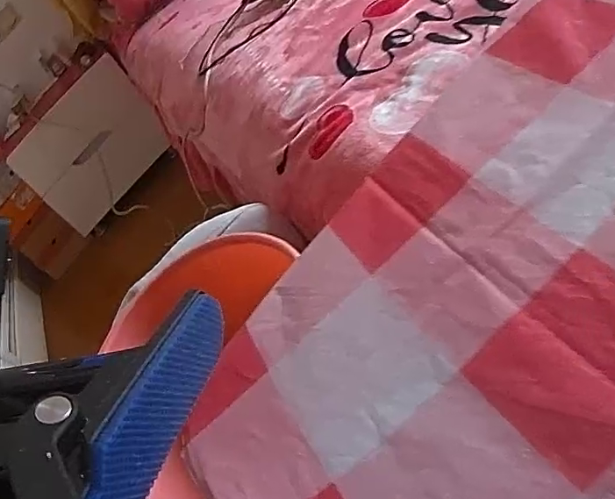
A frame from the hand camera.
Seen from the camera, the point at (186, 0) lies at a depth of 133.5 cm.
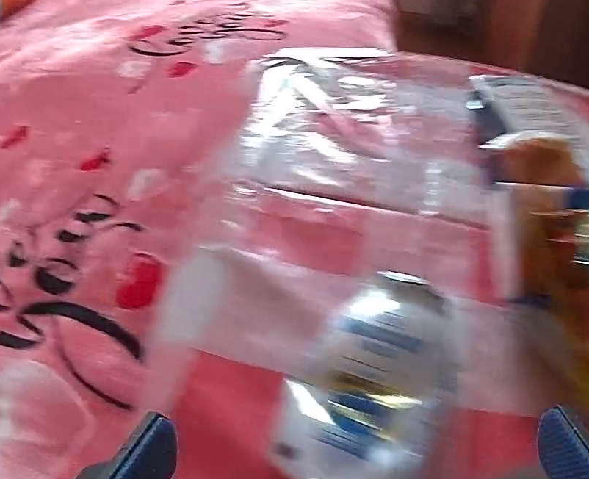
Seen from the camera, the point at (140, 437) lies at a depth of 9.6 cm.
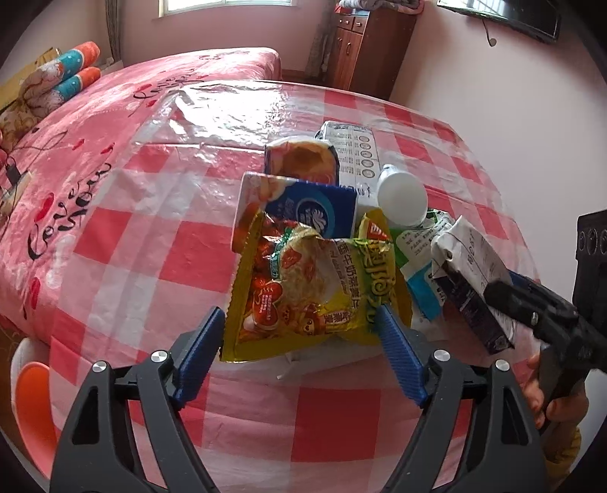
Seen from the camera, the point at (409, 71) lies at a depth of 101.2 cm.
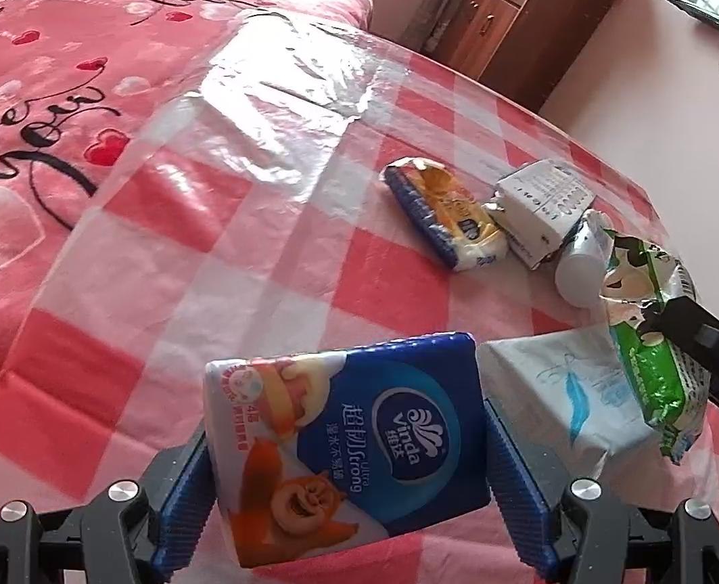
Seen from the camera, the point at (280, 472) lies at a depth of 8.8 cm.
